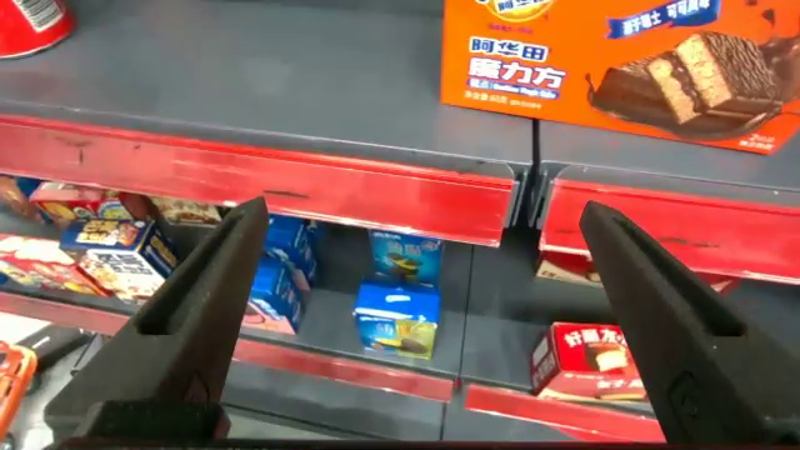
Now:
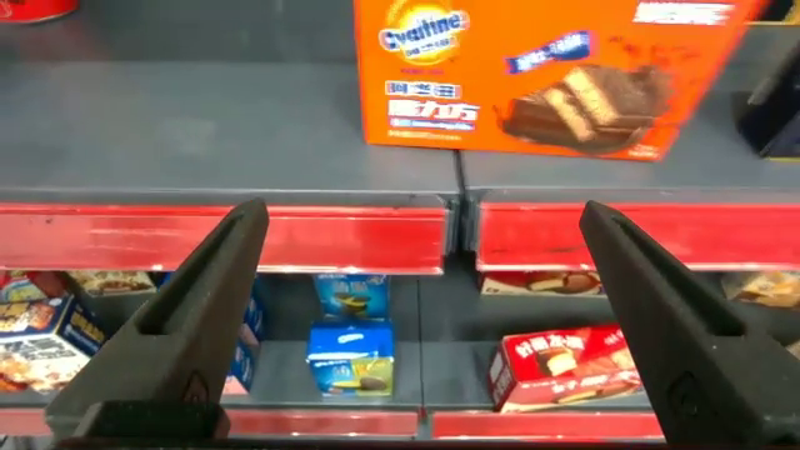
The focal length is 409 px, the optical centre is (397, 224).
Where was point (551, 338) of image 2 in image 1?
[605, 332]
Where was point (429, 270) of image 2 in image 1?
[486, 242]
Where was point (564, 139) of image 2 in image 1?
[662, 119]
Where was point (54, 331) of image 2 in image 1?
[136, 250]
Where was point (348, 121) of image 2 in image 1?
[424, 78]
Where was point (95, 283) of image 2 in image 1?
[173, 212]
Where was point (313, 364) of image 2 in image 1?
[358, 317]
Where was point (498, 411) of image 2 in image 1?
[535, 395]
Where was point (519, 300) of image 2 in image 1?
[578, 288]
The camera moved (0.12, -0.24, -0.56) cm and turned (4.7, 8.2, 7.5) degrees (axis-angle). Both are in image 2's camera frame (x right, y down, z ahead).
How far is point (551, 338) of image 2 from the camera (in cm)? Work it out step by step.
Same point in image 1: (605, 332)
Lens distortion: small
Corrected for the turn = (605, 332) rotated by (-4.7, -8.2, -7.5) degrees = (553, 337)
Disparity in x = 553 - 551 = 2 px, too small to triangulate
Depth by eye: about 48.8 cm
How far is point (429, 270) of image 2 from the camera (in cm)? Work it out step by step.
Same point in image 1: (486, 242)
Lens distortion: small
Corrected for the turn = (486, 242) rotated by (-4.7, -8.2, -7.5) degrees = (430, 267)
Disparity in y = 267 - 270 = -3 px, too small to triangulate
Depth by eye: about 25.4 cm
